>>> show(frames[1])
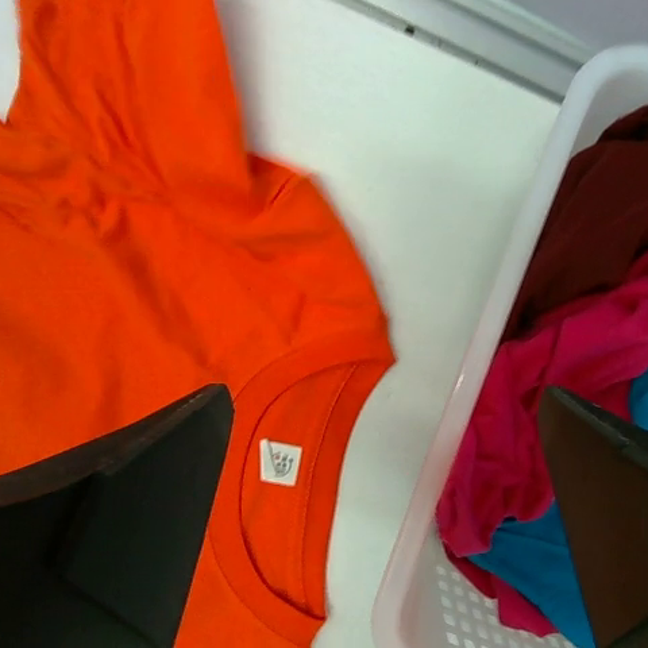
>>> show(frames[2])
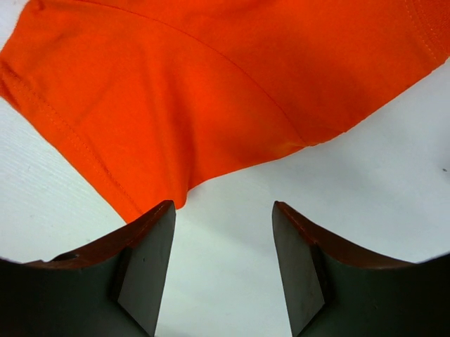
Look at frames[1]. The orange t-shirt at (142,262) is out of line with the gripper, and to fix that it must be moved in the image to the right.
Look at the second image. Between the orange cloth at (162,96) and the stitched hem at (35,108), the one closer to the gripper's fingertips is the orange cloth.
